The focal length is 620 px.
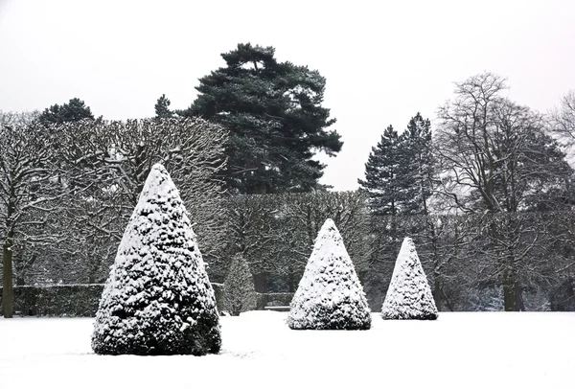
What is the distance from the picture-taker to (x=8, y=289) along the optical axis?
2339 centimetres

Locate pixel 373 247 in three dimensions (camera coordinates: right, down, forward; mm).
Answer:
(5226, 3241, 37688)

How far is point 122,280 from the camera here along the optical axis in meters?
9.25

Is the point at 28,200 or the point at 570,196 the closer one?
the point at 28,200

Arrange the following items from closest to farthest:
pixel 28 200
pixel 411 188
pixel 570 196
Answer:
1. pixel 28 200
2. pixel 570 196
3. pixel 411 188

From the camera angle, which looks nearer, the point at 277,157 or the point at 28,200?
the point at 28,200

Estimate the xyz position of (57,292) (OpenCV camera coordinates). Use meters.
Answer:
(-9.03, 3.87, 24.34)

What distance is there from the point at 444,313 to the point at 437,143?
1227 cm

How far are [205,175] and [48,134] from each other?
6.82m

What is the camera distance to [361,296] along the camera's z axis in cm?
1577

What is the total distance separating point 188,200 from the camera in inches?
1004

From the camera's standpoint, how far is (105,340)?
29.5ft

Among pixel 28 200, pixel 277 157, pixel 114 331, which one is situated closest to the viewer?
pixel 114 331

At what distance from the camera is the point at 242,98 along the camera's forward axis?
38688mm

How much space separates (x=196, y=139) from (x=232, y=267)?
5.69 m

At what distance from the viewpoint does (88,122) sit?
2592 centimetres

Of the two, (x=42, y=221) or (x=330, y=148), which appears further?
(x=330, y=148)

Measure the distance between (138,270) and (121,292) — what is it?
0.40 metres

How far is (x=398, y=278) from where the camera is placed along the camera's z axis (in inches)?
794

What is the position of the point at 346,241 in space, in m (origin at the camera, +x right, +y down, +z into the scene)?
(3.15, 2.53, 33.03)

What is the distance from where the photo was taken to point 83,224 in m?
26.2

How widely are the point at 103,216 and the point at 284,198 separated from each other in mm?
10516

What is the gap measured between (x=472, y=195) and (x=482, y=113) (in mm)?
6450
